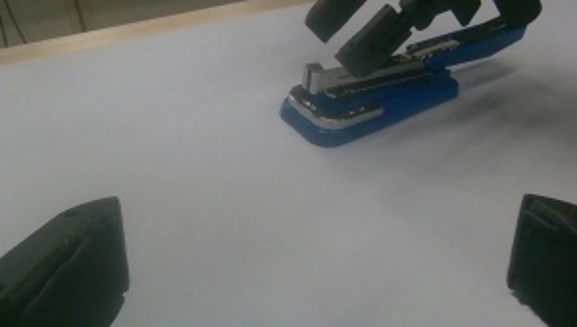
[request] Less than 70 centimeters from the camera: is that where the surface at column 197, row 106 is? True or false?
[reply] True.
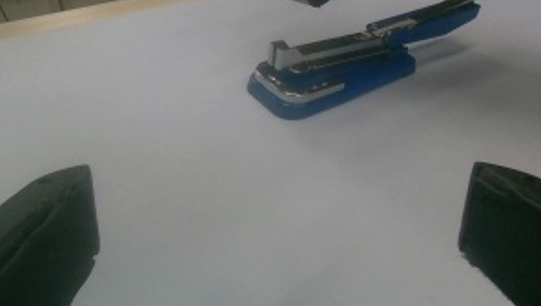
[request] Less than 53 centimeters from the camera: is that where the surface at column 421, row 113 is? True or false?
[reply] True.
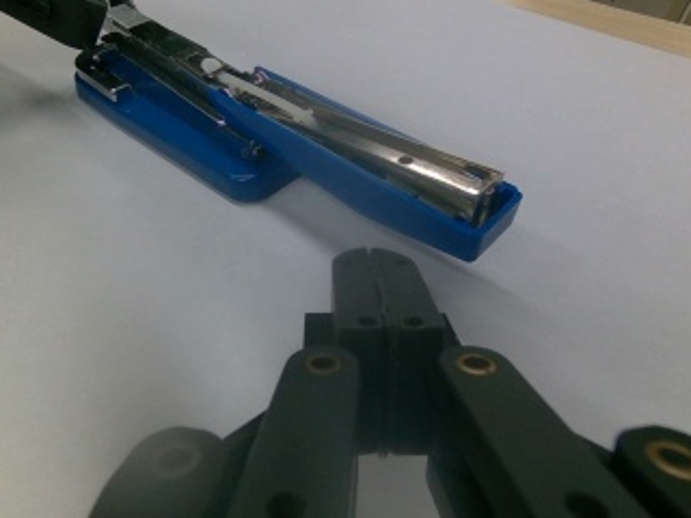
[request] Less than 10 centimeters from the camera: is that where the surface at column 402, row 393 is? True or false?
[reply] True.
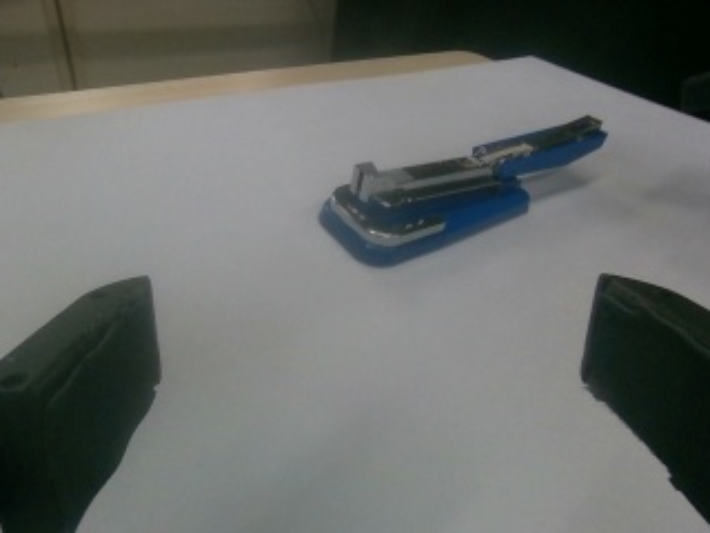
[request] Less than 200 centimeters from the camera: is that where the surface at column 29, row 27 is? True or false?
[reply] True.
